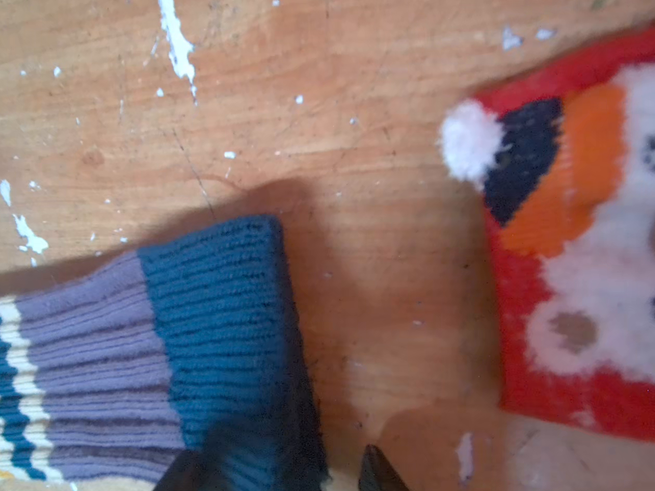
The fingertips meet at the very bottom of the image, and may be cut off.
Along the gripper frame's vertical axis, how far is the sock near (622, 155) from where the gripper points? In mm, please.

up 76 millimetres

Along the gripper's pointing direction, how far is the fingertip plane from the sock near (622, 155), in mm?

5 millimetres

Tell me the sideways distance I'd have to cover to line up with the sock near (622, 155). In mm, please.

right 63 millimetres

